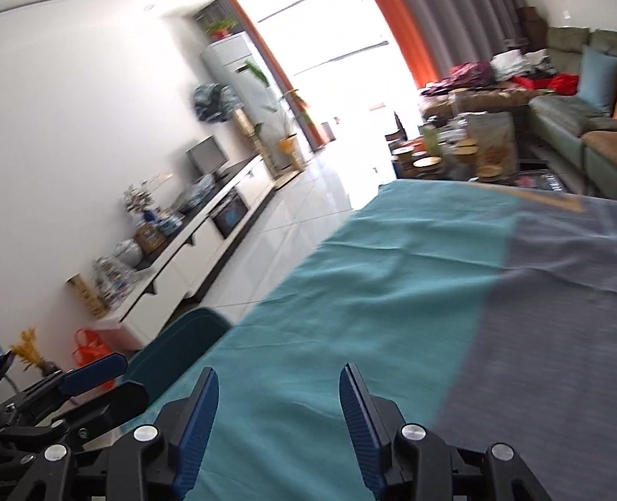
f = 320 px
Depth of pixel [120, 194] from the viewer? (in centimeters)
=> Around 190.8 centimeters
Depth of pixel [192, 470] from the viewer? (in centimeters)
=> Around 6.4 centimeters
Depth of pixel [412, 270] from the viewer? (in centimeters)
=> Around 25.5 centimeters
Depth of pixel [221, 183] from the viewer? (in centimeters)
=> Around 258.0 centimeters
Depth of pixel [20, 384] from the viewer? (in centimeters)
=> Around 100.3 centimeters
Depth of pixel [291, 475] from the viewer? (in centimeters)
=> Around 15.0 centimeters
